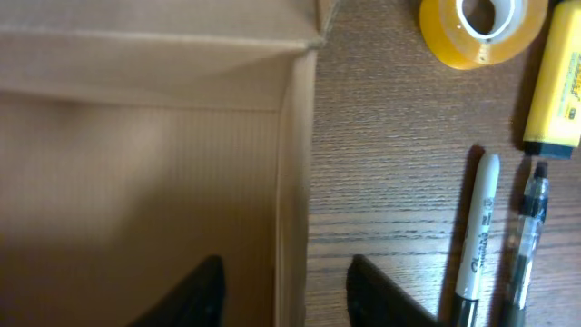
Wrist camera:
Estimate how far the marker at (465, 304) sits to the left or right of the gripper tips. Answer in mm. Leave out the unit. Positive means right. 105
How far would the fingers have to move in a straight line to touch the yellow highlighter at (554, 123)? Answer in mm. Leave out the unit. 168
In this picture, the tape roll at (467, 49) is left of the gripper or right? right
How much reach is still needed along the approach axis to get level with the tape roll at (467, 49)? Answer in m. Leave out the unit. 0.090
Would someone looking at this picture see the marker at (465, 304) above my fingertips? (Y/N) N.
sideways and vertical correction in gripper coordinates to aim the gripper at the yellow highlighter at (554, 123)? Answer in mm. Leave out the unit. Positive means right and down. [144, -22]
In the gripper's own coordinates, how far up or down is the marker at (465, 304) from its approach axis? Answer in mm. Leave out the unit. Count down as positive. 81
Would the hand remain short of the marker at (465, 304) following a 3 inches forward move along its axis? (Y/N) N.
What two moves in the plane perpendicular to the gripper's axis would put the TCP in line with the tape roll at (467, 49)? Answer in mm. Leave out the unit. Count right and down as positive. [91, -59]
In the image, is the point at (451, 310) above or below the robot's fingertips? Below.
